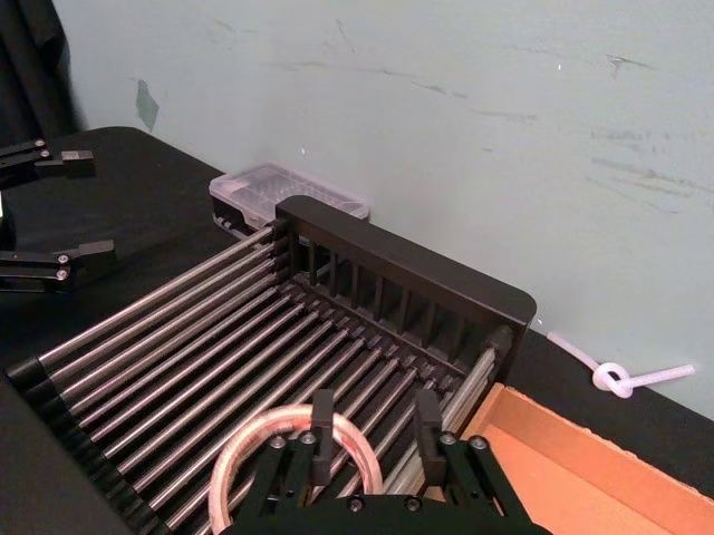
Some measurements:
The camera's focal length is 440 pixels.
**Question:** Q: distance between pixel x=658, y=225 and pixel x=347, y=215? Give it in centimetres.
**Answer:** 21.4 cm

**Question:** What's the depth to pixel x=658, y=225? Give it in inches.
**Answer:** 11.0 in

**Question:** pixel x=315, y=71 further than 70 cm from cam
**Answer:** nope

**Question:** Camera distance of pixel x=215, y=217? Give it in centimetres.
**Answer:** 48.1 cm

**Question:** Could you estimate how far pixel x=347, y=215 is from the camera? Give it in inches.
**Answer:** 13.7 in

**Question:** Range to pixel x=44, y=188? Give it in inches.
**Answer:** 21.3 in

